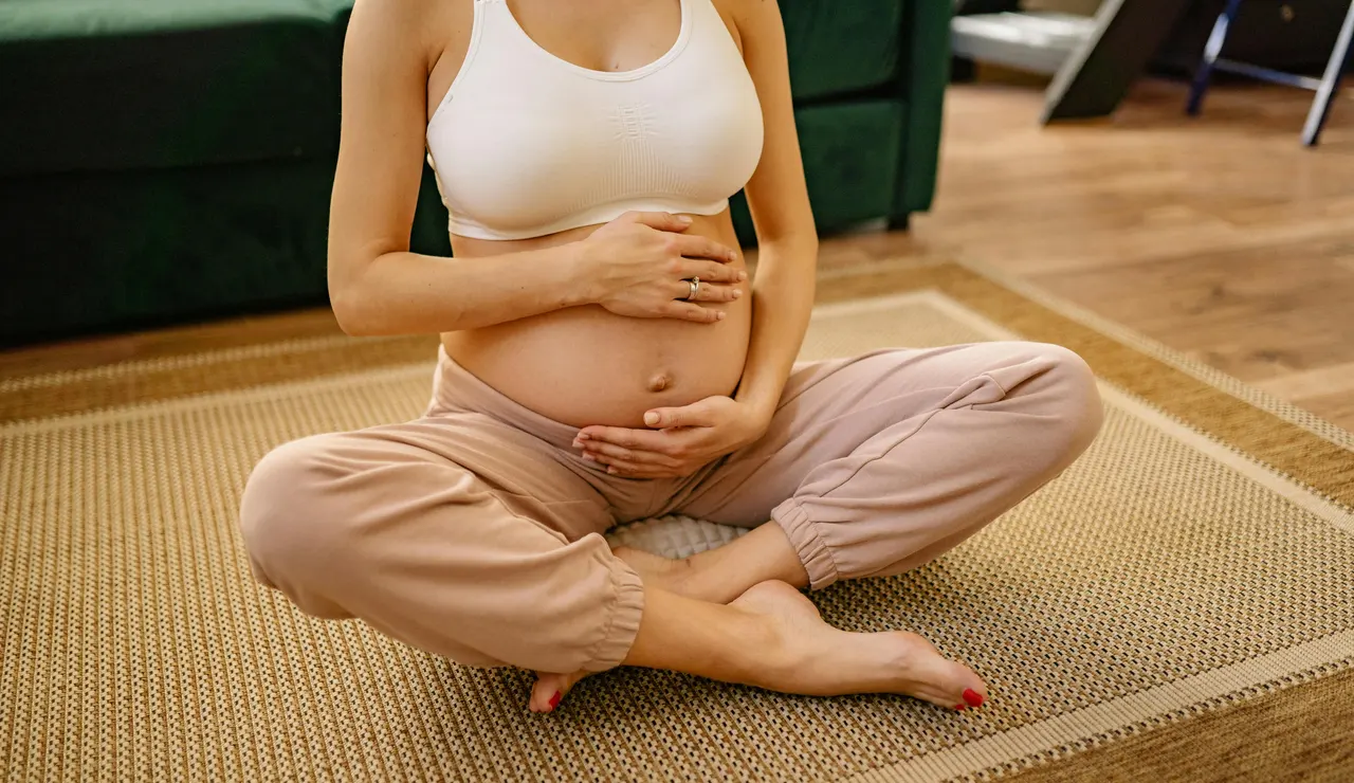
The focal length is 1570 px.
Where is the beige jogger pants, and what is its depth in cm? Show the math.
Position in the image: (540, 512)
Edges: (255, 566), (1094, 424)
Apparent size = √((1094 - 255)² + (566 - 424)²) = 851 px
Real size ≈ 80.0 cm
Depth = focal length × real size / apparent size = 1570 × 80.0 / 851 = 147.6 cm
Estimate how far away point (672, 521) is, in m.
1.635
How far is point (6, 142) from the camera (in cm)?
216.6
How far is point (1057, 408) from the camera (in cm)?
147.0
